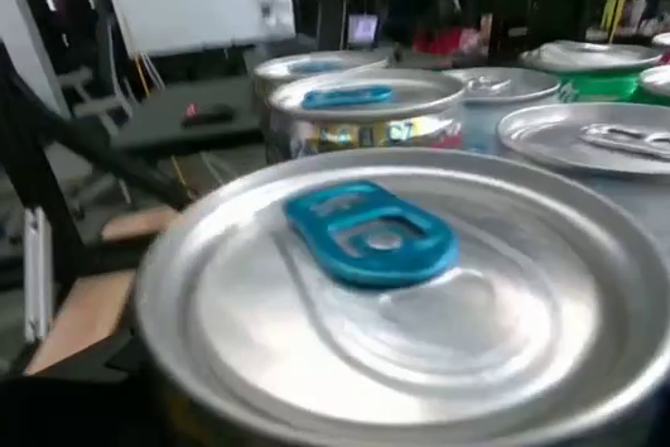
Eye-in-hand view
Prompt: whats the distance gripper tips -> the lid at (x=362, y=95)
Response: 0.050 m.

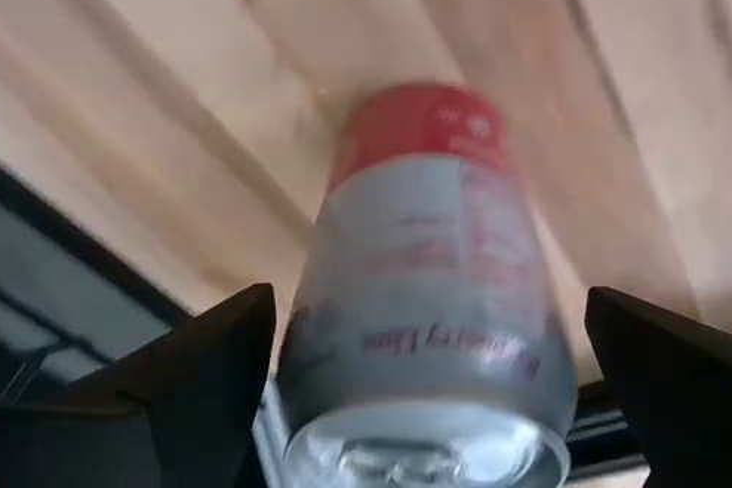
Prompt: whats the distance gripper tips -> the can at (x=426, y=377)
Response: 0.032 m.

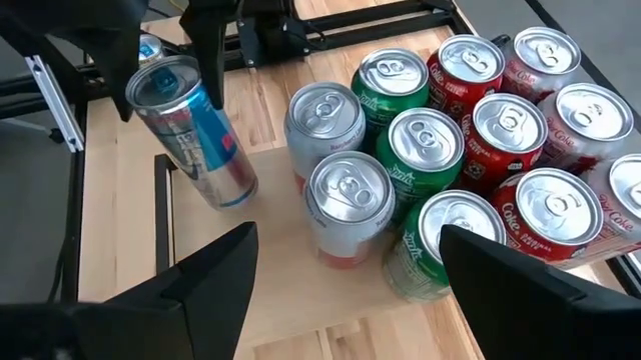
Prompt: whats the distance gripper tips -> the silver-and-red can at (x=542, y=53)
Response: 0.262 m.

